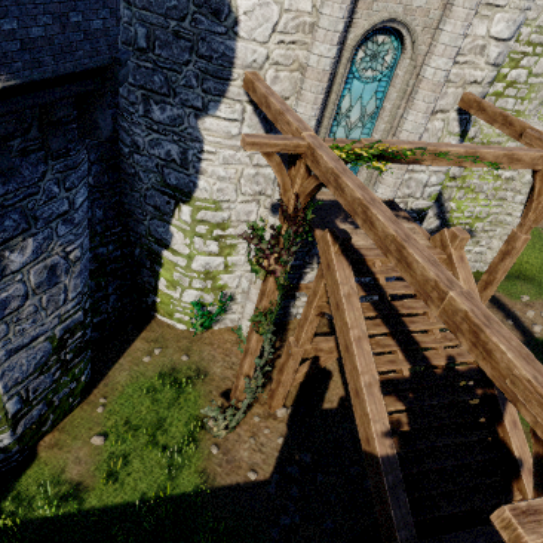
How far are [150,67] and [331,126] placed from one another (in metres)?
4.59

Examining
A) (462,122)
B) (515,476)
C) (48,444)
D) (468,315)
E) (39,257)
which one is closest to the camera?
(468,315)

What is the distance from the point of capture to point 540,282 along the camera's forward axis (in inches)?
820

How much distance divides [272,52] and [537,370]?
8.46m

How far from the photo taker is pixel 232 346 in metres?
14.6

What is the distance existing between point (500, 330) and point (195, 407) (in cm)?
942

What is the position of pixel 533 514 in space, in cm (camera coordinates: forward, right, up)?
(329, 170, -161)

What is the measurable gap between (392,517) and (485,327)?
17.0 ft

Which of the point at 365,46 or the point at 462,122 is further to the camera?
the point at 462,122

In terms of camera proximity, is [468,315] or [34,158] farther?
[34,158]

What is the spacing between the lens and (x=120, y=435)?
11351mm

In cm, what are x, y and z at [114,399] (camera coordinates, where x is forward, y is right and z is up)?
(1212, -423, -346)

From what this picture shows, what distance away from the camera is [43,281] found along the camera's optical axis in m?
8.49

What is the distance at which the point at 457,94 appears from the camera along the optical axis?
1276 cm

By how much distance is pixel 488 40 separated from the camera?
12.1m

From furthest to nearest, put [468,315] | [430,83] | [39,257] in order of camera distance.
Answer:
1. [430,83]
2. [39,257]
3. [468,315]

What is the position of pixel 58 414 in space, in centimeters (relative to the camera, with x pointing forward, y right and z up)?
(1095, -526, -354)

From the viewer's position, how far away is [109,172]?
12.6 meters

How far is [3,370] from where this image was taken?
842 cm

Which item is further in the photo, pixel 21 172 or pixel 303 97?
pixel 303 97

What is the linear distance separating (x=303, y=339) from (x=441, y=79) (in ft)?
22.1

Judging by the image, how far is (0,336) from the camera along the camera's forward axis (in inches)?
314

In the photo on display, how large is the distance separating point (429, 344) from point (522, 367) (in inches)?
233
